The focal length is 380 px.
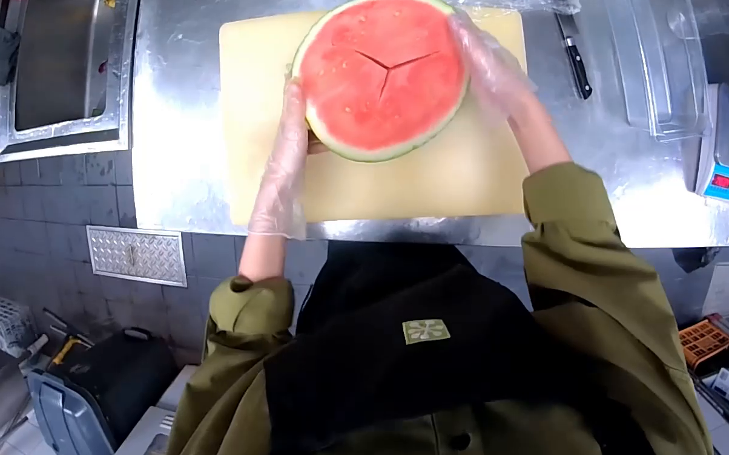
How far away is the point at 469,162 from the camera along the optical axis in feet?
1.616

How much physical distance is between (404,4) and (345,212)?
0.305 m

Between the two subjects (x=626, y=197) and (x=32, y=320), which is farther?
(x=32, y=320)

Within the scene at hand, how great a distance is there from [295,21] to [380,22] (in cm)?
16.3

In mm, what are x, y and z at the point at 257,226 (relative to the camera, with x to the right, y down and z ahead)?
(-113, 0, 386)

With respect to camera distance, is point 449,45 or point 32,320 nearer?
point 449,45

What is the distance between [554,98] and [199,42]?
57.3 centimetres

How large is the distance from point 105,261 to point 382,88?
66.16 inches

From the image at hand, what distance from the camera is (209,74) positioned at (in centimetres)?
51.5

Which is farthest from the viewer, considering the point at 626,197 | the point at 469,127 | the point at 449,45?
the point at 626,197

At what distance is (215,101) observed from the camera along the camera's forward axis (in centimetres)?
53.3

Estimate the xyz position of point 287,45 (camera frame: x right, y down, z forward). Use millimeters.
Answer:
(-107, -253, 470)

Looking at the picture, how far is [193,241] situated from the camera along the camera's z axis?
1.418 meters

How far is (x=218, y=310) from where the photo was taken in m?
0.379

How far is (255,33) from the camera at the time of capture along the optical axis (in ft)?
1.533

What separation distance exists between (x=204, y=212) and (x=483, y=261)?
1.143 m

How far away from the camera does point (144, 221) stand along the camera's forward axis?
601mm

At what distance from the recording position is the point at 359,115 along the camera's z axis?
40.4 cm

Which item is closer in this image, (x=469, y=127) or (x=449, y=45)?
(x=449, y=45)

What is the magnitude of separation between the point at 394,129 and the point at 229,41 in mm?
286

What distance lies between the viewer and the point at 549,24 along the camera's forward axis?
0.477 meters

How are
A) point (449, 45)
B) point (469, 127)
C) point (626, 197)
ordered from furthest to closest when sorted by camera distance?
point (626, 197)
point (469, 127)
point (449, 45)

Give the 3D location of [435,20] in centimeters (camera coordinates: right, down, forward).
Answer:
(7.9, -22.7, 36.2)
